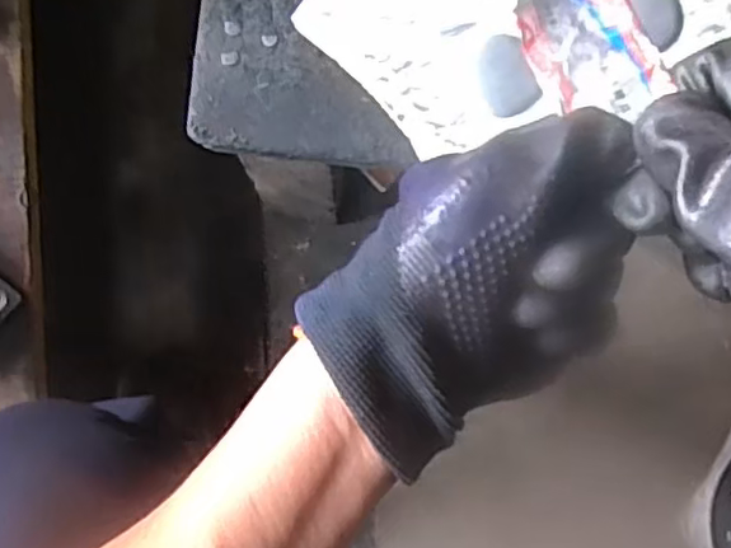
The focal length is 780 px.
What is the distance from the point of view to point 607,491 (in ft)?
2.23

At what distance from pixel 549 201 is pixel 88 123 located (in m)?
0.52

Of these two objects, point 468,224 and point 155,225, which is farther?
point 155,225

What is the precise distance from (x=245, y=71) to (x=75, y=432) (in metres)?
0.18

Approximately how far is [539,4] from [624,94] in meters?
0.04

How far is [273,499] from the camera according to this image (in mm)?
237

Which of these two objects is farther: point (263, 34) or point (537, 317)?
point (263, 34)

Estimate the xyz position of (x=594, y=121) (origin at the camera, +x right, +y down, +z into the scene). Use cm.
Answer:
(6.9, -4.6, 24.4)

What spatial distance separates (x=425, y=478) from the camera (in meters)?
0.67

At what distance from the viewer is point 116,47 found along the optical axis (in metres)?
0.67

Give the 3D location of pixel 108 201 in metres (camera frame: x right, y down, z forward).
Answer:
(-0.223, -0.062, 0.666)

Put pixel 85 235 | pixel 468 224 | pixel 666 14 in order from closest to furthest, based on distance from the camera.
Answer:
pixel 468 224
pixel 666 14
pixel 85 235

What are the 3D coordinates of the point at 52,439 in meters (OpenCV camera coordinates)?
(-0.122, 0.064, 0.292)

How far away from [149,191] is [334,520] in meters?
0.51

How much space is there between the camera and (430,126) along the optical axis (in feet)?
1.18

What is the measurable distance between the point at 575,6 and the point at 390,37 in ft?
0.37

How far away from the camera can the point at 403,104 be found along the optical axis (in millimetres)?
359

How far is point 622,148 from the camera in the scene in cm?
24.4

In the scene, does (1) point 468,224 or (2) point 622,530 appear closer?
(1) point 468,224

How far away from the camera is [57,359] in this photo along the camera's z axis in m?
0.61

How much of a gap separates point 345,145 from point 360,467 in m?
0.17

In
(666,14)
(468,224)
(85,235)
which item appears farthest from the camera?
(85,235)

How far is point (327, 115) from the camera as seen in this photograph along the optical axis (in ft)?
1.21
